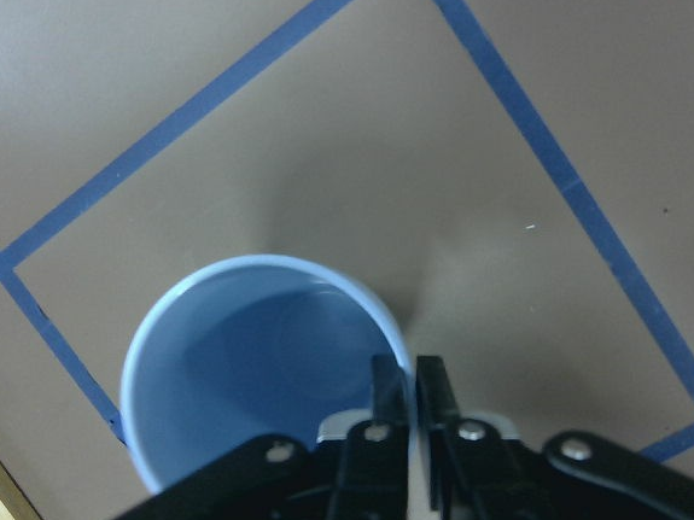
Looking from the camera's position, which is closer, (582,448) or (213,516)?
(213,516)

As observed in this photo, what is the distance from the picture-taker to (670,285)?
0.749ft

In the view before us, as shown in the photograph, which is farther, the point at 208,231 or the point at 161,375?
the point at 208,231

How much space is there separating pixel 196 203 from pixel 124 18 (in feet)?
0.274

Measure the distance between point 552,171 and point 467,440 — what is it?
145 millimetres

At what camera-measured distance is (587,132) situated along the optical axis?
22.2cm

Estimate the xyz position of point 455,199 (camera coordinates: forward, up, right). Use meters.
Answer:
(0.236, 0.025, 0.046)

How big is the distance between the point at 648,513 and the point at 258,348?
18.3 cm

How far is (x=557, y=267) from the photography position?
0.770 ft

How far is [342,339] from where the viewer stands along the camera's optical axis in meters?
0.252

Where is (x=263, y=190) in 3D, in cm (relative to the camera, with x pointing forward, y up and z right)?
(24.9, 3.1, -3.6)

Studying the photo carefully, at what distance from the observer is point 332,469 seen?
0.390 feet

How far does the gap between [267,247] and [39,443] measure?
0.532ft

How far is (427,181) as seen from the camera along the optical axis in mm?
236

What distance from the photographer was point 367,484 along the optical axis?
10.4 centimetres

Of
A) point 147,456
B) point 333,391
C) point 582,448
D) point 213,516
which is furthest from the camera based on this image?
point 333,391

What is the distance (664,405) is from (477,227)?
11.2 cm

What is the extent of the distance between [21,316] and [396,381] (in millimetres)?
215

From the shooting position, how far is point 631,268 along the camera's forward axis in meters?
0.229

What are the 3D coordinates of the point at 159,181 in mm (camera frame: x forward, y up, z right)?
(256, 35, -84)

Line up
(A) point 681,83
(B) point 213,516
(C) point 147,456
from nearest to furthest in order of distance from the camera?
(B) point 213,516
(C) point 147,456
(A) point 681,83

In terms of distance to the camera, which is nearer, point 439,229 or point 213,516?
point 213,516

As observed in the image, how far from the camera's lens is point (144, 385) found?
0.186 m
